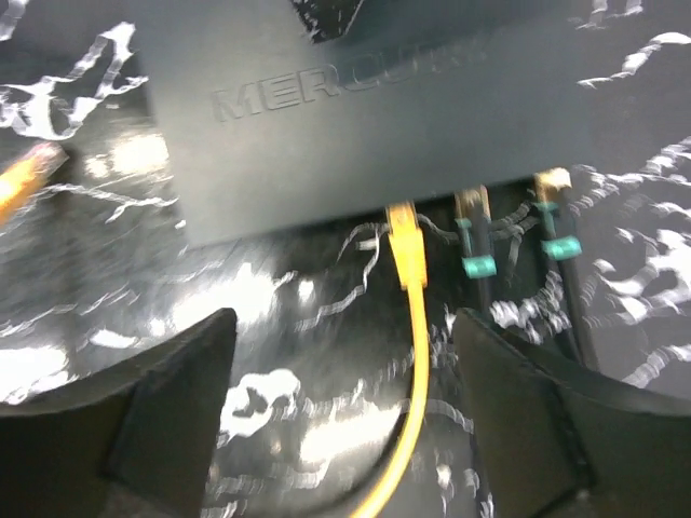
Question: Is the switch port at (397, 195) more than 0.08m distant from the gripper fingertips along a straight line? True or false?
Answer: false

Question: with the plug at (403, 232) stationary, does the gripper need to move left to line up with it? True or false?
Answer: false

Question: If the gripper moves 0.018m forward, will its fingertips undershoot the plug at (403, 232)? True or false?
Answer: true

